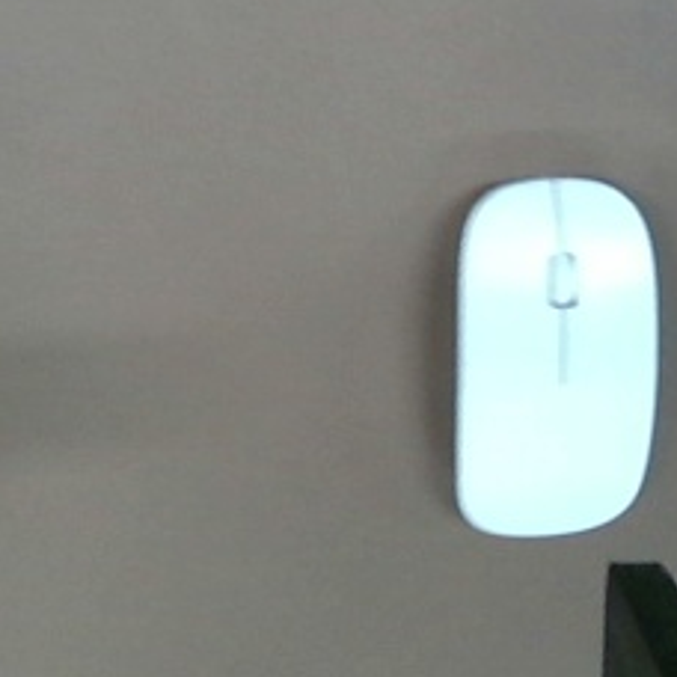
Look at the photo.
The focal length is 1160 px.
depth to the mouse	327 mm
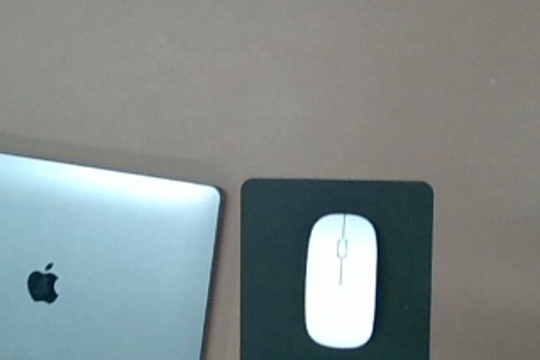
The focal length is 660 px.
depth to the laptop	585 mm
